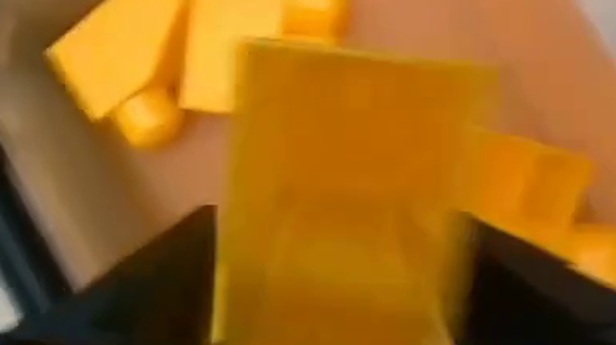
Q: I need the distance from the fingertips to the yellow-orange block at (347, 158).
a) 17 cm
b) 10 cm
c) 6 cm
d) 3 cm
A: d
